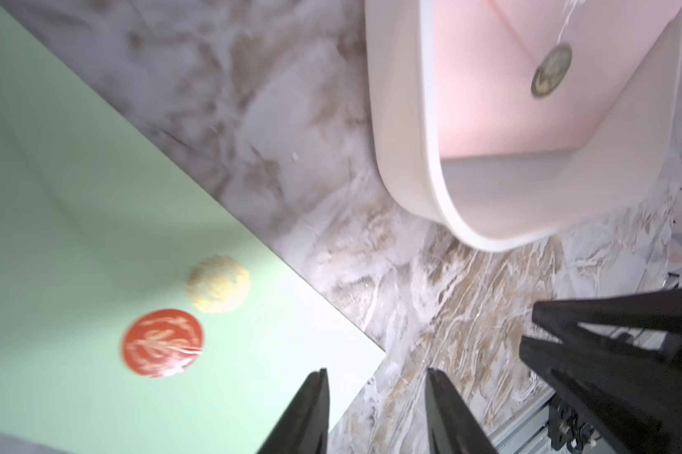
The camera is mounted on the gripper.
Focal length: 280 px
Prompt: In the camera image, which side of the light green envelope at (114, 227) is the hand on: right or left?
Response: right

Prompt: The light green envelope at (114, 227) is fixed. To meet it, should the pink envelope at (502, 76) go farther from the camera or closer to the camera? Reply with one of those two words.
Response: closer

Prompt: To place the pink envelope at (502, 76) at the light green envelope at (114, 227), would a person move it down or up in the picture?
Response: down

Prompt: When the pink envelope at (502, 76) is moved to the light green envelope at (114, 227), does it go right or left in the photo?
Response: left

